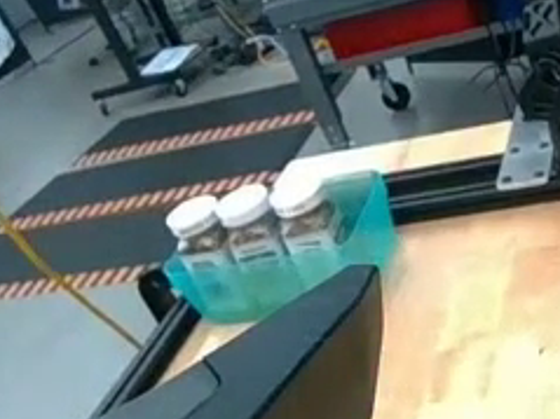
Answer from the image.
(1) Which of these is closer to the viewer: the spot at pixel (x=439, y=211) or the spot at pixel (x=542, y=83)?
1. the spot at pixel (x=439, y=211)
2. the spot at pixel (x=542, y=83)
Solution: 2. the spot at pixel (x=542, y=83)
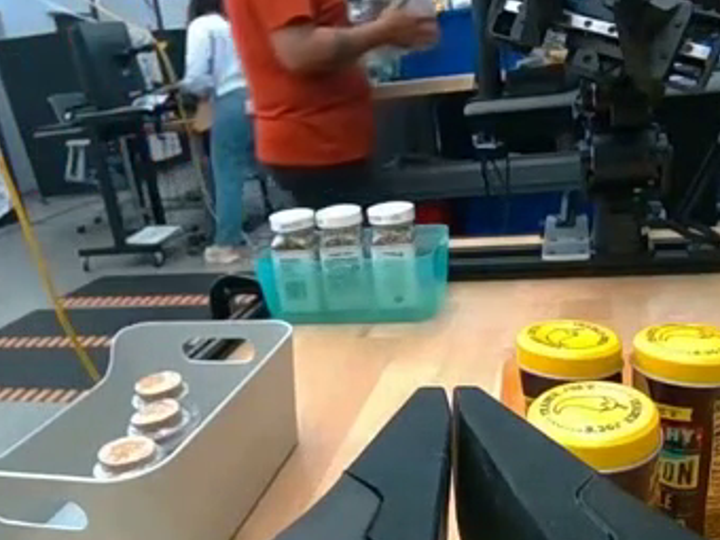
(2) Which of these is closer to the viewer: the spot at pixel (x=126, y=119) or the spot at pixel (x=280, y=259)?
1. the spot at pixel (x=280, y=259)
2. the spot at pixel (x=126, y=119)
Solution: 1. the spot at pixel (x=280, y=259)
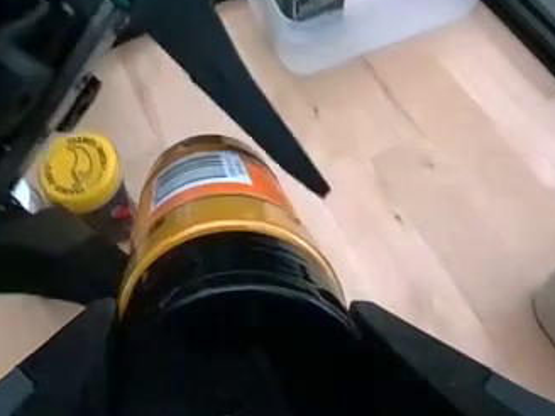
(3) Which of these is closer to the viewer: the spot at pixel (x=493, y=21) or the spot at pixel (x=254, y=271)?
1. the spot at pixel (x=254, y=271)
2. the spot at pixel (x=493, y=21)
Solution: 1. the spot at pixel (x=254, y=271)
